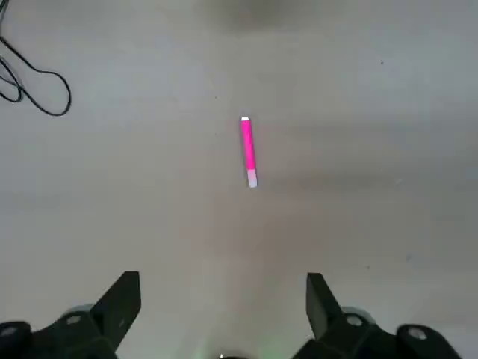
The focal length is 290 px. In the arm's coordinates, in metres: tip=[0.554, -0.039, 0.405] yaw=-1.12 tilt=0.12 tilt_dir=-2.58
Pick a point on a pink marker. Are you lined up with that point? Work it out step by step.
Pink marker: pixel (248, 151)
Where the gripper would land: (236, 158)
Error right in the image: about 0.022 m
Error up in the image: about 0.016 m
Image right, in the arm's axes = (cos(yaw), sin(yaw)) = (cos(-1.12), sin(-1.12)) = (0.436, -0.900)
Image up, in the arm's axes = (-sin(yaw), cos(yaw)) = (0.900, 0.436)
Move = error right * image right + error up * image up = 0.022 * (0.436, -0.900) + 0.016 * (0.900, 0.436) = (0.024, -0.013) m
Target = tip + move = (0.554, -0.039) + (0.024, -0.013) = (0.578, -0.052) m
Distance to move = sqrt(0.024^2 + (-0.013)^2) = 0.027 m
Lined up (within 0.02 m)? 0.027 >= 0.02, so no
